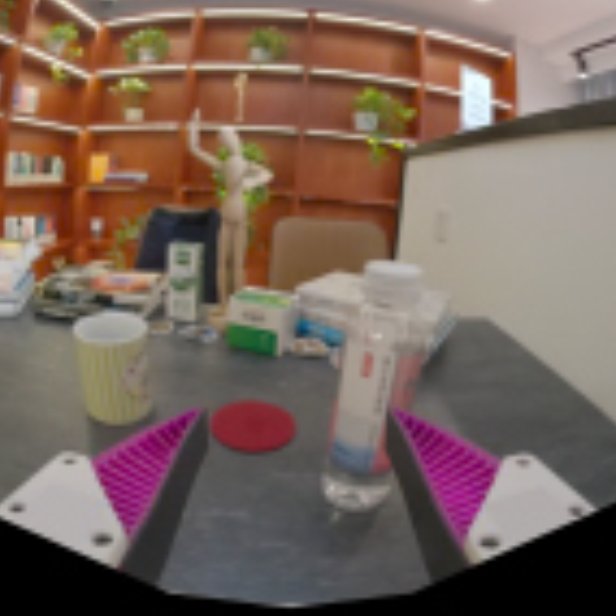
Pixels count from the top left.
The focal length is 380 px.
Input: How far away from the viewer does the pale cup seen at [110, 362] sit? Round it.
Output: 0.3 metres
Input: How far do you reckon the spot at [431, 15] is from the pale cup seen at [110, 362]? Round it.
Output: 2.9 metres
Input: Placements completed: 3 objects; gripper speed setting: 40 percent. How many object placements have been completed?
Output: Three objects have been placed.
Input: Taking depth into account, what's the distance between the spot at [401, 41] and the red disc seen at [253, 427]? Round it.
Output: 2.8 metres
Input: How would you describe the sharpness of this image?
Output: Blurry and low in detail
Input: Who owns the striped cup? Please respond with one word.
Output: Unknown
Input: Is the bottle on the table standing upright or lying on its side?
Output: The bottle is standing upright.
